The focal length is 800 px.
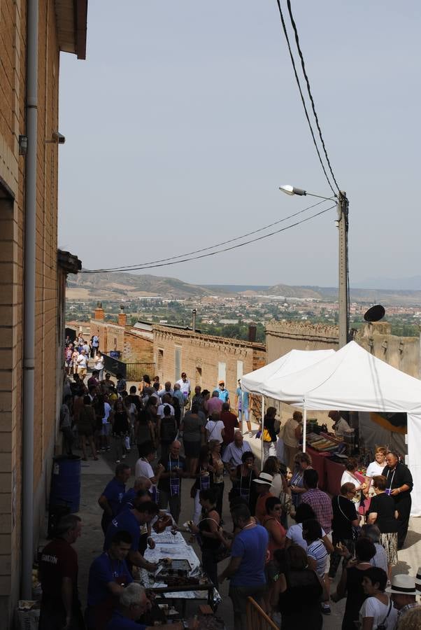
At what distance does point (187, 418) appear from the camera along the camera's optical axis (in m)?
16.1

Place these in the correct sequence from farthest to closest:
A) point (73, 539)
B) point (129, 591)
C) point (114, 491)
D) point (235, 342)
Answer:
1. point (235, 342)
2. point (114, 491)
3. point (73, 539)
4. point (129, 591)

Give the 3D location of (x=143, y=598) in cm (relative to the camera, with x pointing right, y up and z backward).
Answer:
(-50, -210, -593)

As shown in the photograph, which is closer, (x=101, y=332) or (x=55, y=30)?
(x=55, y=30)

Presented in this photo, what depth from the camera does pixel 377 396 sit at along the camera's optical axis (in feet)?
45.4

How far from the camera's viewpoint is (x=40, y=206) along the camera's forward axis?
1062cm

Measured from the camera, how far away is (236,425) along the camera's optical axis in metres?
17.7

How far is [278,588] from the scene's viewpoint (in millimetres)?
6902

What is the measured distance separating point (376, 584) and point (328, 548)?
225 centimetres

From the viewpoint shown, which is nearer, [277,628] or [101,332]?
[277,628]

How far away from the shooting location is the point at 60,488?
12656mm

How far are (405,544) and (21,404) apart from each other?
23.0 feet

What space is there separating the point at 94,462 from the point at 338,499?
9.11m

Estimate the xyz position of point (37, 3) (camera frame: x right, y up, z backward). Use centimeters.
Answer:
(-171, 308, -789)

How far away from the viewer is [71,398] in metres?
22.5

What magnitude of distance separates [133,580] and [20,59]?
5.01 metres

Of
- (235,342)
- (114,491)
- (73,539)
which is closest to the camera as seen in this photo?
(73,539)

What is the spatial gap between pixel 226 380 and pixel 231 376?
1.47 feet

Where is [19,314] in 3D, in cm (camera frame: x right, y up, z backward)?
(-187, 0, -780)

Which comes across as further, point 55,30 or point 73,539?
point 55,30

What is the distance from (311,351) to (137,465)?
8.89m

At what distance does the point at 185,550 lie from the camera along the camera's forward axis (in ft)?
29.1

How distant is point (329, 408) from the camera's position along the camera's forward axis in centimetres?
1409
